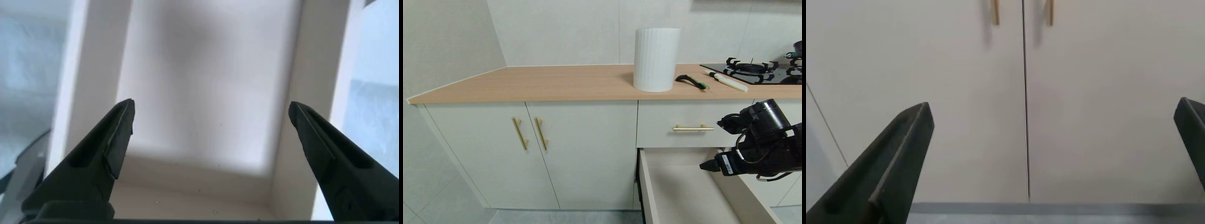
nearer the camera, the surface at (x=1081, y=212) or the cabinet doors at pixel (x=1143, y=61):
cabinet doors at pixel (x=1143, y=61)
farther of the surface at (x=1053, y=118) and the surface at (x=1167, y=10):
surface at (x=1053, y=118)
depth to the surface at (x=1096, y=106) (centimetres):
61.2
